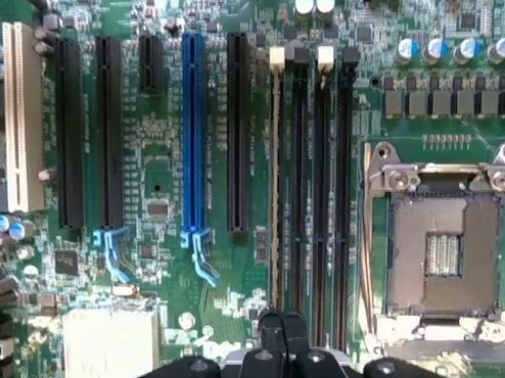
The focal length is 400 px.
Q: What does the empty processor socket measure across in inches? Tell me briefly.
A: 1.9 inches wide.
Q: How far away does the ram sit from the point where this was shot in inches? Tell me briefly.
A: 7.4 inches or so.
